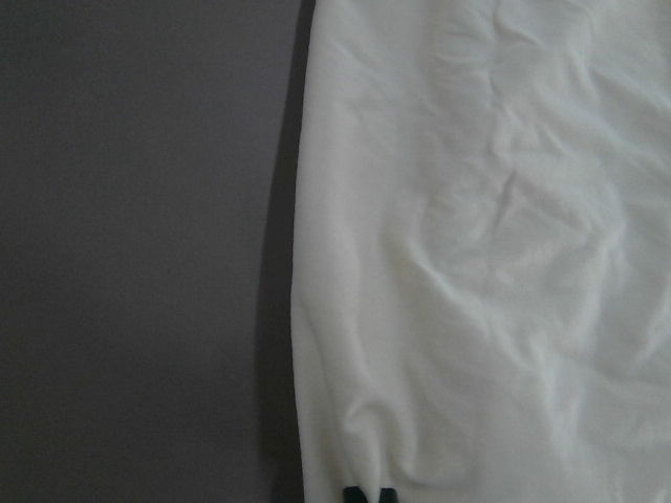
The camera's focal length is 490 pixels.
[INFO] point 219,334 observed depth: 16.4 cm
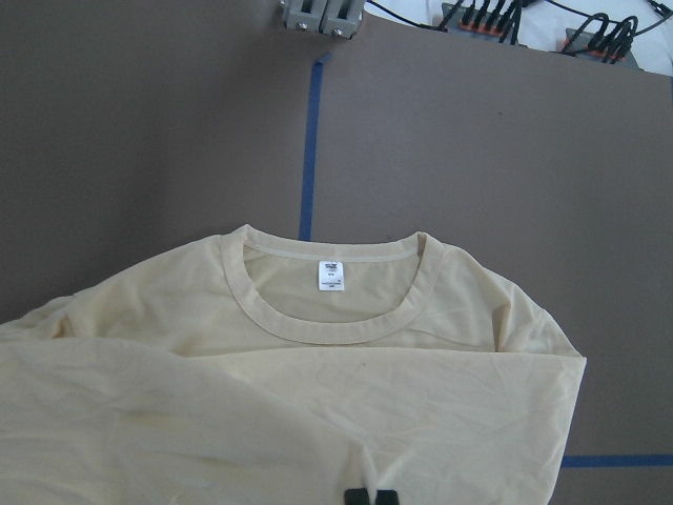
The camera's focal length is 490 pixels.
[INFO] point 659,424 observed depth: 45.1 cm
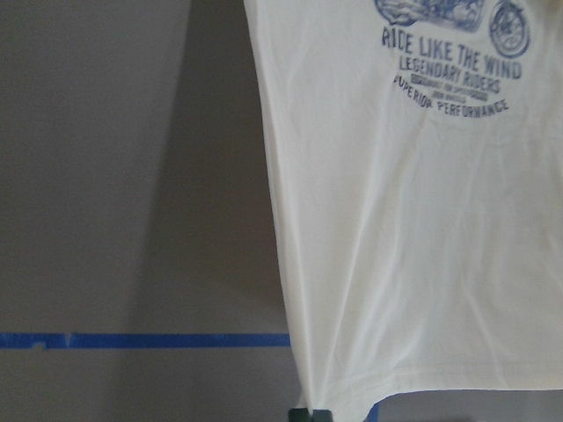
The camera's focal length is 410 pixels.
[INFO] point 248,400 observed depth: 32.9 cm
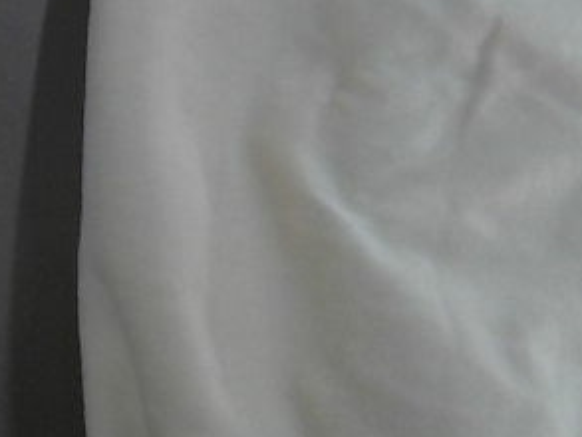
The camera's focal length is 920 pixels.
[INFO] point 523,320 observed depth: 20.4 cm
